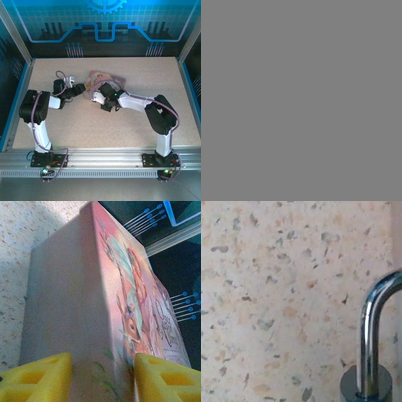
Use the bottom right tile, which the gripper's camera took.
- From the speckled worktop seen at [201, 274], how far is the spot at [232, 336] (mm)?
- 21 mm
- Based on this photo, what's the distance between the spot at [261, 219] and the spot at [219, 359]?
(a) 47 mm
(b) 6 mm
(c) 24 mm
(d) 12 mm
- (a)
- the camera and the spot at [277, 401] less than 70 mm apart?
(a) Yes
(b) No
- (b)
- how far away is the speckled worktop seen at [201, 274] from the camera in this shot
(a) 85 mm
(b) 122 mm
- (b)
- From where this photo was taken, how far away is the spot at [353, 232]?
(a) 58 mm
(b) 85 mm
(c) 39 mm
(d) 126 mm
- (d)
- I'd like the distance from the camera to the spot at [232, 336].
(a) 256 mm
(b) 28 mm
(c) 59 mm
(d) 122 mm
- (d)
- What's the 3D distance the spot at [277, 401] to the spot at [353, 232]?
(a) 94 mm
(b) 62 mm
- (b)
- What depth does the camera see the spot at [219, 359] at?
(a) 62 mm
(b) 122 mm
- (b)
